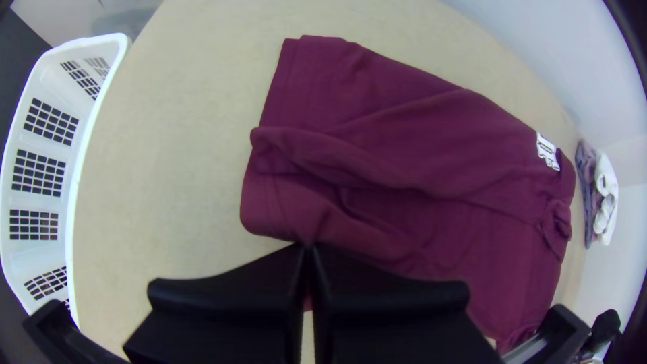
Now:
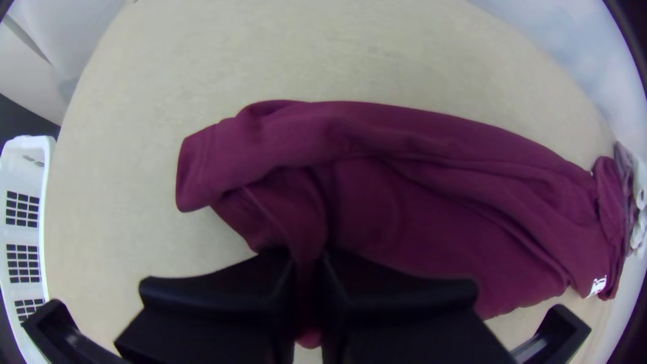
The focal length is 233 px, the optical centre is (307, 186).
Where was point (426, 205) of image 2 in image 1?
[390, 83]
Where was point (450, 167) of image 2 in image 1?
[404, 71]
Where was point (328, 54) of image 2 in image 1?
[348, 17]
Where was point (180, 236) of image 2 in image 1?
[259, 79]
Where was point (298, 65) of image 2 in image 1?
[332, 19]
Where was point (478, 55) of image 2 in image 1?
[437, 34]
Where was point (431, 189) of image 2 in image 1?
[393, 77]
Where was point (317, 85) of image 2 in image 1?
[341, 29]
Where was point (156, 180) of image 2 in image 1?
[247, 53]
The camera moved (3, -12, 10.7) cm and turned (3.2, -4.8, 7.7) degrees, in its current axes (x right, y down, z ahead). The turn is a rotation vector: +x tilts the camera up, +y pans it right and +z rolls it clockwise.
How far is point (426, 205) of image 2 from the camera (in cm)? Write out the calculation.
Same point in image 1: (390, 83)
Lens distortion: too large to triangulate
Depth: about 11.2 cm
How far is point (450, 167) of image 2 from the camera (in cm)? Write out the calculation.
Same point in image 1: (404, 71)
Lens distortion: too large to triangulate
Depth: about 11.1 cm
